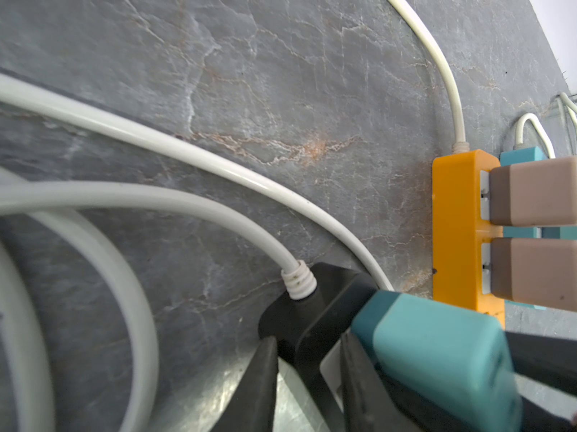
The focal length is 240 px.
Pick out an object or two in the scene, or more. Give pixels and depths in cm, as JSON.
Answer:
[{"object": "black power strip", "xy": [327, 295], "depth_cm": 10.1}, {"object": "teal plug", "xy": [436, 355], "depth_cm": 6.9}, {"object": "desk", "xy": [290, 94], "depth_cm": 12.5}]

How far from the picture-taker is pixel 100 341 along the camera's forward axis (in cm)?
8.5

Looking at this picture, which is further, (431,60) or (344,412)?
(431,60)

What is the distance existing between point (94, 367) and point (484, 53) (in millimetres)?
390

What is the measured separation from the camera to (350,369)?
0.244ft

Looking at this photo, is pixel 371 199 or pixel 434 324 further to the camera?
pixel 371 199

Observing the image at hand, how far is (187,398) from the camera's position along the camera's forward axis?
0.097 meters

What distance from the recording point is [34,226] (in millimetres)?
78

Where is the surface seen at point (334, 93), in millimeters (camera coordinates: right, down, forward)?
(27, -67, 140)

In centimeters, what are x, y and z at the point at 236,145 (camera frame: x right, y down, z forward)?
(-2.3, -2.9, 11.0)

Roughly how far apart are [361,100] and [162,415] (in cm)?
17.5

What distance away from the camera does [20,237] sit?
0.251ft

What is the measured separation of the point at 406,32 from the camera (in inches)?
7.02

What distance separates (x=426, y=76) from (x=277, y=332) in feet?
0.695

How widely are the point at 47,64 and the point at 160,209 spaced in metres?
0.054

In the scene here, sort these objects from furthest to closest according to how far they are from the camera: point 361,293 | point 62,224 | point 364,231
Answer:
point 364,231, point 361,293, point 62,224

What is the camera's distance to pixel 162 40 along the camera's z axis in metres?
0.096

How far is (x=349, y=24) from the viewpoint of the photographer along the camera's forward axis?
148 mm
